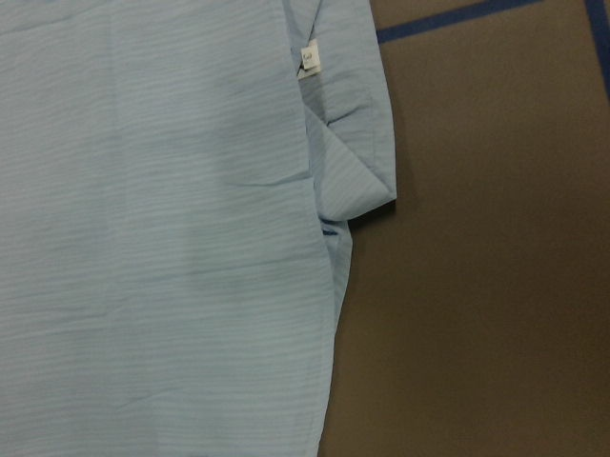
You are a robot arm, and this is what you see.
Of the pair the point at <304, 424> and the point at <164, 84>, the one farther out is the point at <164, 84>.
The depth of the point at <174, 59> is 33.7 cm.
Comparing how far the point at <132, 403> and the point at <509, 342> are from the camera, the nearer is the point at <509, 342>.
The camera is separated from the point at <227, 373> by 30.4 cm.
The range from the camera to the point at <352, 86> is 29.7 cm.
